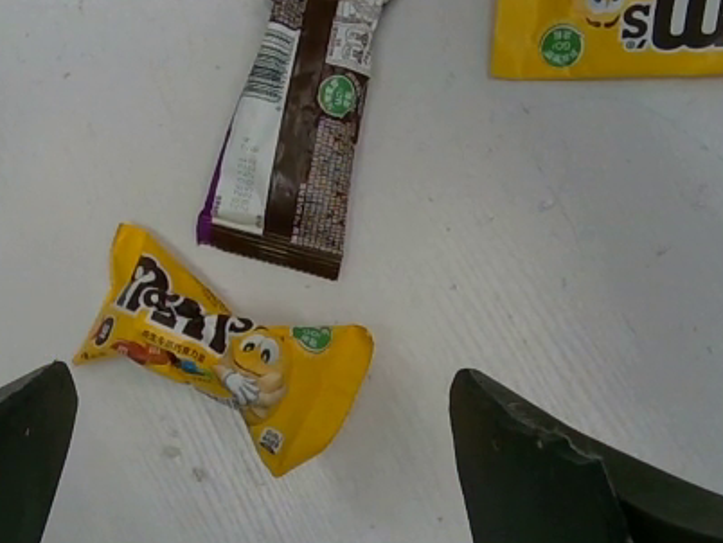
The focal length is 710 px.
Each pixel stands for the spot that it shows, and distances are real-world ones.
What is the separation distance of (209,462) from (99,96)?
17.1cm

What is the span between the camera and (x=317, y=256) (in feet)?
0.95

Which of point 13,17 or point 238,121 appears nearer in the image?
point 238,121

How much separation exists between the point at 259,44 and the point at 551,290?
6.38 inches

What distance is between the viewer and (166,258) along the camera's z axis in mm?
289

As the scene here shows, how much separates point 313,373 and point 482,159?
0.11 metres

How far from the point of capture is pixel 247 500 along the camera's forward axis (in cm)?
28.6

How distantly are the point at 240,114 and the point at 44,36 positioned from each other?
114 millimetres

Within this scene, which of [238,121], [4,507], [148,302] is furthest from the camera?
[238,121]

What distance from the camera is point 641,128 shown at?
29.3 cm

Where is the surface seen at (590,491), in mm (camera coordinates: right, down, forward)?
(27, 27, 86)

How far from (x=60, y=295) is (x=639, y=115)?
25.4cm

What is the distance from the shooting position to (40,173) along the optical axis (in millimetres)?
311

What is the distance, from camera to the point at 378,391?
28.7 centimetres

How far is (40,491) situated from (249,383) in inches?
4.84

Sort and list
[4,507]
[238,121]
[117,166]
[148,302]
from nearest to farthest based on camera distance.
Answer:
[4,507] < [148,302] < [238,121] < [117,166]

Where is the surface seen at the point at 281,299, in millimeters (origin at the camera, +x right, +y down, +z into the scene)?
(-34, 12, 295)

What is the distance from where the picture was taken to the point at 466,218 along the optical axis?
11.57 inches

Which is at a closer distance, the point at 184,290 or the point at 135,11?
the point at 184,290

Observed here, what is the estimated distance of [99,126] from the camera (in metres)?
0.31

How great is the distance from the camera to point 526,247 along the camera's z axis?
29.1 centimetres

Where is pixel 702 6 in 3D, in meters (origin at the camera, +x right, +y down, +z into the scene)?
(0.126, -0.098, 0.279)
